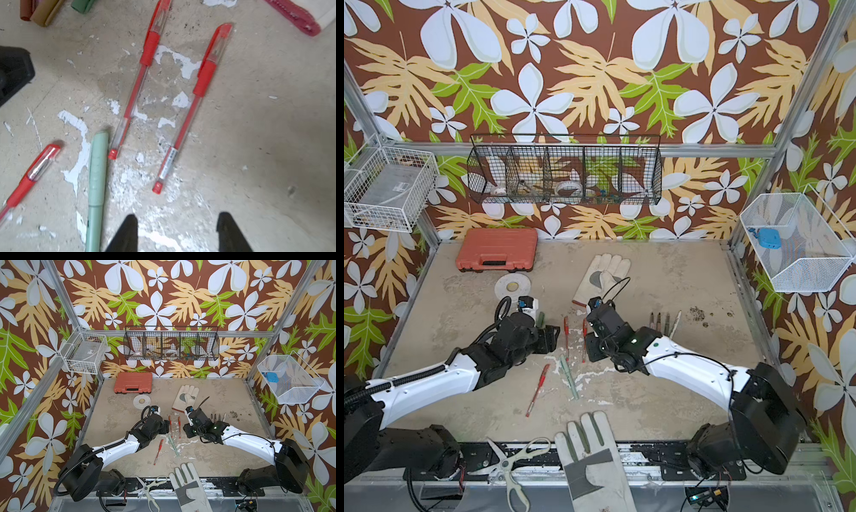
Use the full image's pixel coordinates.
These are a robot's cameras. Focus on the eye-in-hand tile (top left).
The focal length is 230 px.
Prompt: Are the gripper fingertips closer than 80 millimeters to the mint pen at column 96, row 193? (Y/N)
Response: N

